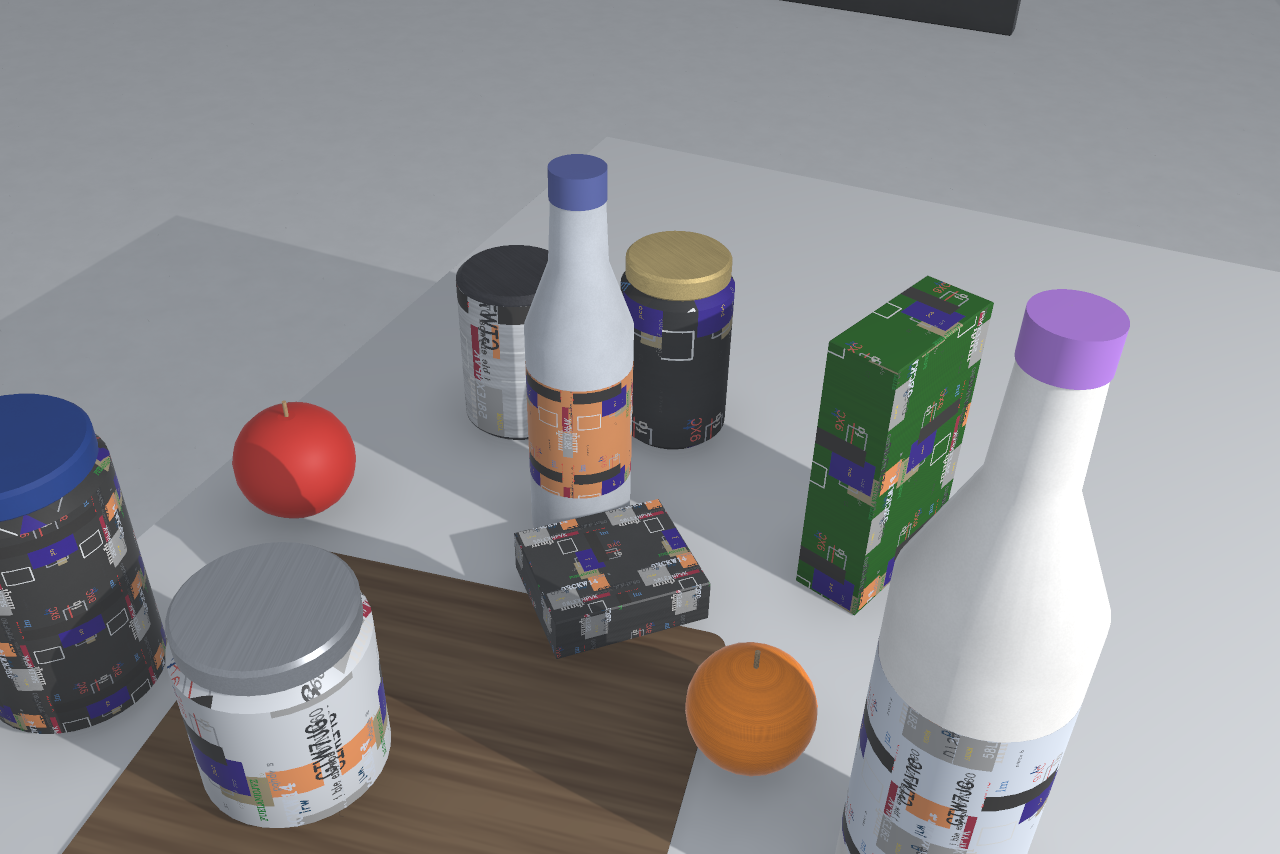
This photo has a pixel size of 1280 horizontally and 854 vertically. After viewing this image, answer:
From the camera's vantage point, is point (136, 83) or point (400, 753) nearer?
point (400, 753)

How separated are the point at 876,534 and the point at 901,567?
21.9cm

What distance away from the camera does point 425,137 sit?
2.777 metres

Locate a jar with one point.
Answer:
(279, 683)

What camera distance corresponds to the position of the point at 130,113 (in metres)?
2.850

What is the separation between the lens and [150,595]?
23.96 inches

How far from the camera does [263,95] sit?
2958 mm

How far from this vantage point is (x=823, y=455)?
63.4 cm

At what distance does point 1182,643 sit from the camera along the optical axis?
0.662 meters

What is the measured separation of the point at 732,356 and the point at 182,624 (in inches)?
18.69

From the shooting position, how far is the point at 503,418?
0.782 metres

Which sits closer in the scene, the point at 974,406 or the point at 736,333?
the point at 974,406

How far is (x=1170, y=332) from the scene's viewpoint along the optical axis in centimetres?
92.3

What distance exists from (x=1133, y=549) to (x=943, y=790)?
1.131 ft

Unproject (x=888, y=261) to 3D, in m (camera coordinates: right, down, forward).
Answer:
(0.208, -0.139, 1.004)

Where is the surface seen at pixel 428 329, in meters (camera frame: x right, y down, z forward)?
(-0.159, -0.073, 0.903)

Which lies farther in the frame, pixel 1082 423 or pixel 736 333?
pixel 736 333

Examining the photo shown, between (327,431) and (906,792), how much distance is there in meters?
0.402
